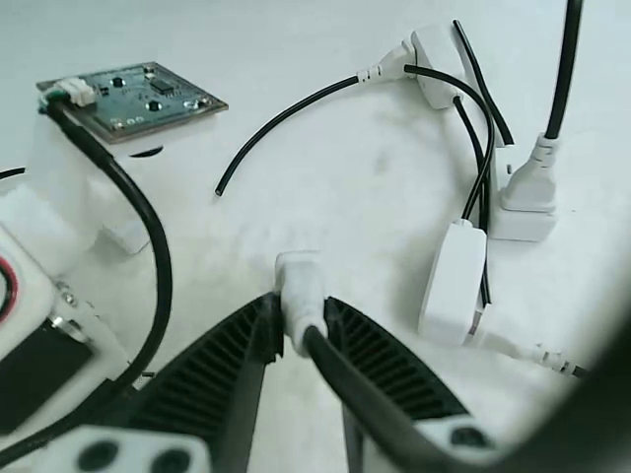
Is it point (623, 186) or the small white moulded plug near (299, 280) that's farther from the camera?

point (623, 186)

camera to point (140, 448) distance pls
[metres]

0.071 m

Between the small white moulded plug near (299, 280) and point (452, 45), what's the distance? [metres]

0.204 m

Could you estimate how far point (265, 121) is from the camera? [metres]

0.298 m

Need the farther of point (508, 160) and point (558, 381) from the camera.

point (508, 160)

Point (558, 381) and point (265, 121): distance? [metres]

0.220 m

